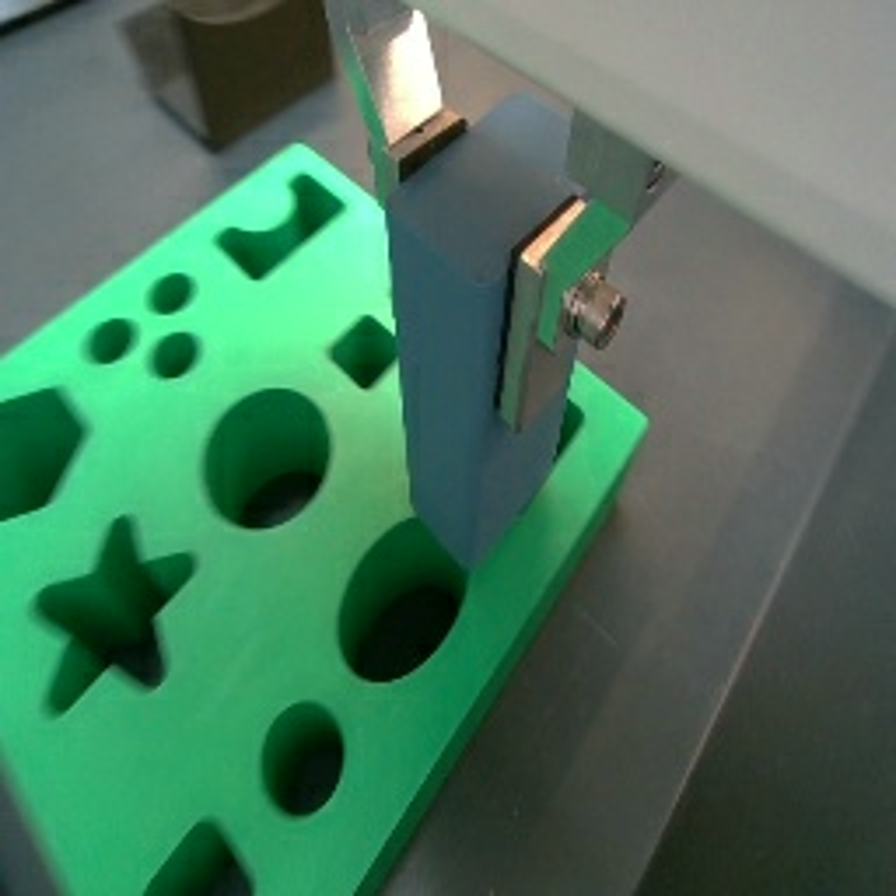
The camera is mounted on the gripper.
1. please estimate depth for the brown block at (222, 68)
37.0 cm
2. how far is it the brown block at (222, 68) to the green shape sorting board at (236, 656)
31.8 cm
